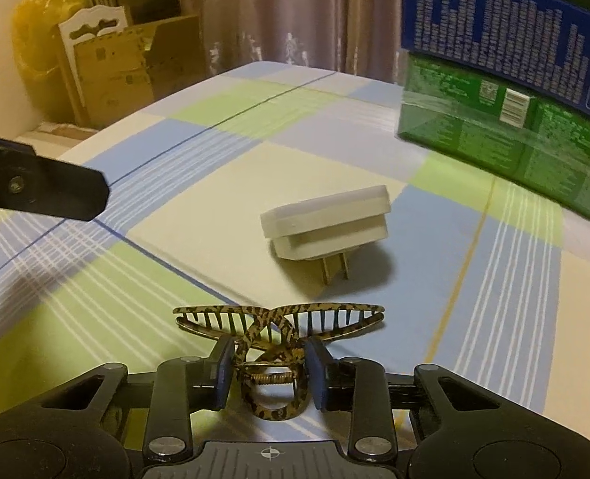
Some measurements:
Say the depth of the spot at pixel (385, 210). Report lengths in m. Answer: 0.180
Quick one: the spot at pixel (459, 247) nearer the lens than the spot at pixel (458, 365)? Reply YES or NO. Answer: NO
Determine whether the spot at pixel (375, 394) is positioned at a distance of less than 0.04 metres from the camera. Reply YES or NO. Answer: NO
Need depth of the spot at pixel (142, 263) from the camera. Report lengths in m. Answer: 0.217
Tell me if the spot at pixel (458, 386) is beyond 0.04 metres from the camera. Reply YES or NO. Answer: YES
